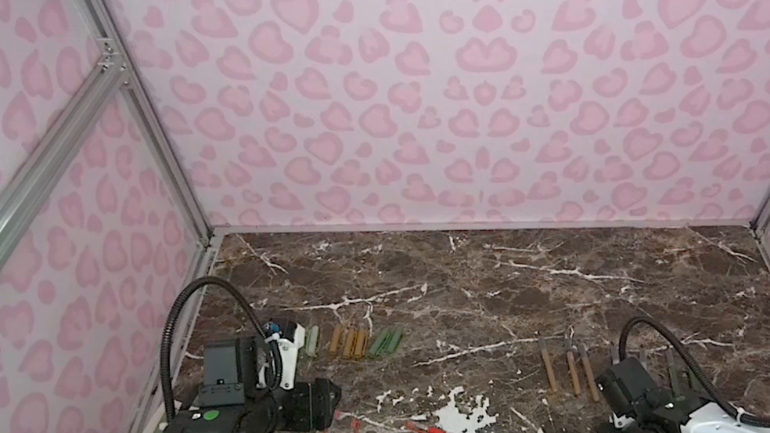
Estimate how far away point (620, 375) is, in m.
0.734
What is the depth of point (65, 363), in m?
0.863
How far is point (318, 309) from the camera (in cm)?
110.6
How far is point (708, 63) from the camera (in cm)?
99.3
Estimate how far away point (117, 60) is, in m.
0.927
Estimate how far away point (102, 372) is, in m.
0.951
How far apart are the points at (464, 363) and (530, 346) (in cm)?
12.3
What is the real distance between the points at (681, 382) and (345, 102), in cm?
76.2
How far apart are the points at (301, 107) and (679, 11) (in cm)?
65.7
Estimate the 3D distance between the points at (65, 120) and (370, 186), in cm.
52.7
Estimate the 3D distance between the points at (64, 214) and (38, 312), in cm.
15.3
